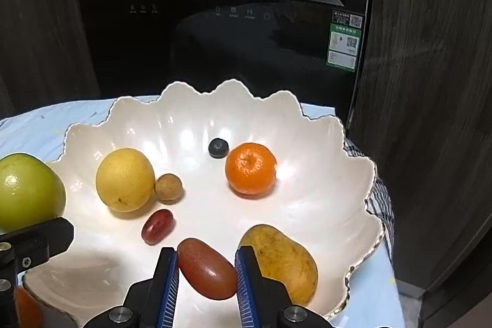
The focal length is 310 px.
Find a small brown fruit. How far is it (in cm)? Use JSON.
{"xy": [169, 187], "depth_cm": 27.5}
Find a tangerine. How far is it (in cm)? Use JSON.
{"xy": [250, 168], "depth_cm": 26.8}
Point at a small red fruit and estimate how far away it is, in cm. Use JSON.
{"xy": [157, 226], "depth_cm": 25.1}
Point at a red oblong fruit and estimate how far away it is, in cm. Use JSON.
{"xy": [207, 268], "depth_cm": 11.4}
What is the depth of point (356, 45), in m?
0.364
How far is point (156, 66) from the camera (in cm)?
59.5
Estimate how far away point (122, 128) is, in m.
0.317
